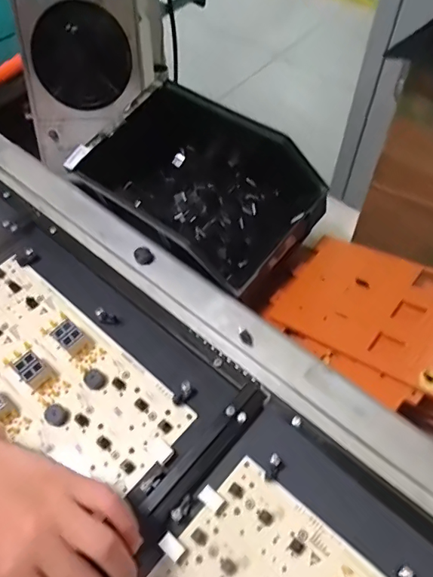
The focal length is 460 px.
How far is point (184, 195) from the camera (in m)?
0.451
